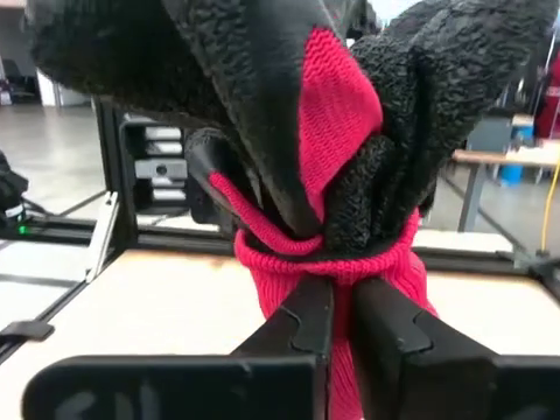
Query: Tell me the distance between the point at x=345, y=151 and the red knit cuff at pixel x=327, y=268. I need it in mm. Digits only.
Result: 28
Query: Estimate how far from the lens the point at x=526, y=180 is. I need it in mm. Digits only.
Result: 4095
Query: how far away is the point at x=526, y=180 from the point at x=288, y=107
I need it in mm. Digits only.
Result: 4900
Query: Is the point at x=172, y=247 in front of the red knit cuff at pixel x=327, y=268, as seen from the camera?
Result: nope
